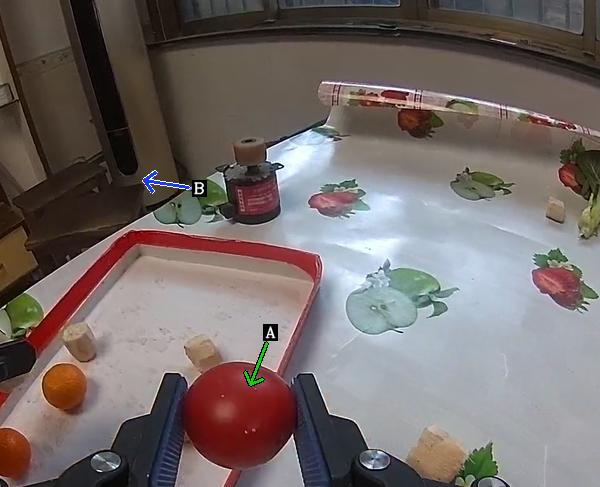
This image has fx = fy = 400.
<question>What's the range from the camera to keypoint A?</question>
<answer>0.100 metres</answer>
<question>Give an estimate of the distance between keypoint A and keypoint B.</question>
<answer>2.100 metres</answer>
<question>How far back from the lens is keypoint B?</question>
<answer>2.004 metres</answer>
